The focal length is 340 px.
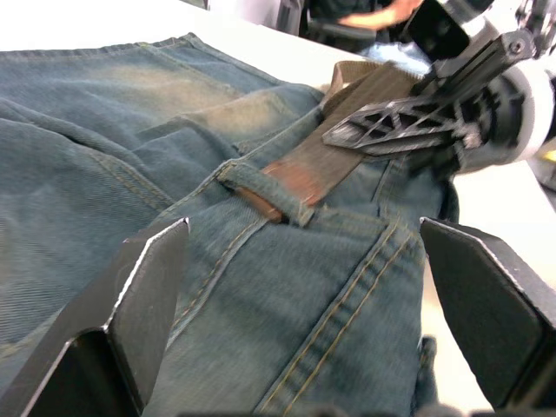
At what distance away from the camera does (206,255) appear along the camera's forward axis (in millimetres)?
155

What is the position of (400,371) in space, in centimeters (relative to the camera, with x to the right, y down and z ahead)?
(4.6, 6.1, 12.7)

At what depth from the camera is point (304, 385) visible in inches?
4.87

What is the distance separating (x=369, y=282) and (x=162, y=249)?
0.100 metres

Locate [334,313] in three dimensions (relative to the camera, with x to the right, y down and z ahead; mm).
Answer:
(24, 44, 142)

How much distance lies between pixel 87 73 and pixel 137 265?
0.922 ft

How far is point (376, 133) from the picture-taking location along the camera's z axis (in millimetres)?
192

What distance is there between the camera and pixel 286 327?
14.2 cm

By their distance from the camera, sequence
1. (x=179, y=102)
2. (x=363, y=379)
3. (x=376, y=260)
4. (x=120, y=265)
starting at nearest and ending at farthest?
(x=120, y=265), (x=363, y=379), (x=376, y=260), (x=179, y=102)

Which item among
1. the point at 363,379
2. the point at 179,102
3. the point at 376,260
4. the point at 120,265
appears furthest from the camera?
the point at 179,102

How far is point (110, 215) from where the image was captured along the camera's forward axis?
17.7 centimetres

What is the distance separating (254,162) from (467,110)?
0.128 meters

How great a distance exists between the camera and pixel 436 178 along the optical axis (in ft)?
0.728

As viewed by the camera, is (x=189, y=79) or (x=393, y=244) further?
(x=189, y=79)

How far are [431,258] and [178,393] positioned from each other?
93 mm

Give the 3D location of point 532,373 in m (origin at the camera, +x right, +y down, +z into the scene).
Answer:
(0.045, 0.029, 0.060)

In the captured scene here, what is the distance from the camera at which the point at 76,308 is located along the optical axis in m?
0.061

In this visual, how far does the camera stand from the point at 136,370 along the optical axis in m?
0.065

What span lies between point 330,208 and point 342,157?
31mm

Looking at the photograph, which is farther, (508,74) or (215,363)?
(508,74)

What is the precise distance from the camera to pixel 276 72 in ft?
1.401

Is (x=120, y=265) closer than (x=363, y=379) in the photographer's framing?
Yes
